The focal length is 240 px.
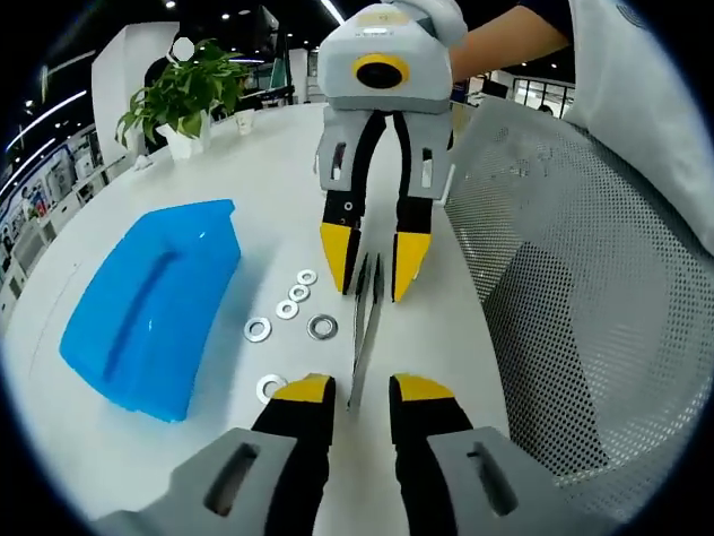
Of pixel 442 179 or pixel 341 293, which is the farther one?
pixel 341 293

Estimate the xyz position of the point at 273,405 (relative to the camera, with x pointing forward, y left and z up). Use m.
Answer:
(0.079, 0.033, -0.054)

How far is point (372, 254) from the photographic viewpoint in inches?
7.93

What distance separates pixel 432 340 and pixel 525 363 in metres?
0.09

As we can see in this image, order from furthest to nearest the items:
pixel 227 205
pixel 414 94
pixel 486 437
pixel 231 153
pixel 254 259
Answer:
pixel 231 153 > pixel 254 259 > pixel 227 205 > pixel 414 94 > pixel 486 437

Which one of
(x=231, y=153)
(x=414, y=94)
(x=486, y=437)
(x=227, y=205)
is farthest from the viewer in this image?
(x=231, y=153)

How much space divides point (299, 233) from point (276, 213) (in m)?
0.05

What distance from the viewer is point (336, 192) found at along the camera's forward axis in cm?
14.6

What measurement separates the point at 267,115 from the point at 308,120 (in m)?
0.45

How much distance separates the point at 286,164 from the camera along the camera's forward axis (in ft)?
1.22

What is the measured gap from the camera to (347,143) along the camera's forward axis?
13.7 cm

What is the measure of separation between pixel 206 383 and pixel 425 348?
0.14m

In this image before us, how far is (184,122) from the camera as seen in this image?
0.39 meters

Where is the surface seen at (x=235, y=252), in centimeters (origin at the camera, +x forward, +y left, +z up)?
(18.5, 10.4, 1.3)

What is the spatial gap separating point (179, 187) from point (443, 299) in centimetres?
47.0

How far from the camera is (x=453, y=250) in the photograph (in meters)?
0.21

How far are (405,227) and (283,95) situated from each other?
1.90m

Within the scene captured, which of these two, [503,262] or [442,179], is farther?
[503,262]

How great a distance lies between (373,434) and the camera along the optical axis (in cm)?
10.1

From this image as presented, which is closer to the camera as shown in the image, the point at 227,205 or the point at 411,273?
the point at 411,273

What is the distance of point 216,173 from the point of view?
369 millimetres

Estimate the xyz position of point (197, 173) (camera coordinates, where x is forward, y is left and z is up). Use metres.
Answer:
(0.384, 0.331, 0.196)

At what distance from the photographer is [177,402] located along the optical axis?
9.1 cm
